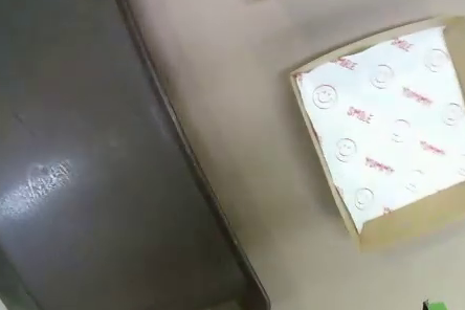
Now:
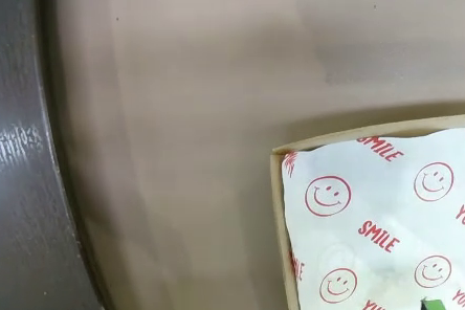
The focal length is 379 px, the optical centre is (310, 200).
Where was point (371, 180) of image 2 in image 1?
[346, 84]
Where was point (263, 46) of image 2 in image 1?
[270, 28]
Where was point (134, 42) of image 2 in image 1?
[198, 42]
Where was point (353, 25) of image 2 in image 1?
[314, 5]
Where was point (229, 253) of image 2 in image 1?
[278, 146]
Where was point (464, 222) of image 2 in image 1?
[408, 96]
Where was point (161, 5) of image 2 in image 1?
[209, 19]
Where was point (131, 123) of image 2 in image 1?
[207, 86]
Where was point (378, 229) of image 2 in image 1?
[358, 111]
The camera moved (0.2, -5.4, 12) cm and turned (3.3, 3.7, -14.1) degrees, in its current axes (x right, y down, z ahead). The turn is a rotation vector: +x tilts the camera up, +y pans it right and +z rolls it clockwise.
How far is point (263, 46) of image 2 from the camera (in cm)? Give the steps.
Same point in image 1: (270, 28)
Lens distortion: too large to triangulate
Depth by eye ≈ 13.4 cm
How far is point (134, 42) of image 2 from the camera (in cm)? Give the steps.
Same point in image 1: (198, 42)
Lens distortion: too large to triangulate
Depth by eye ≈ 13.1 cm
